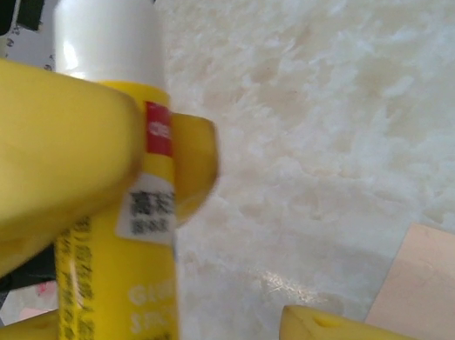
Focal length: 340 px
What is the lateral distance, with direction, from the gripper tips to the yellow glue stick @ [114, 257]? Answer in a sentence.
Taken left-right from the claw, the yellow glue stick @ [114, 257] is located 1.3 cm to the left.
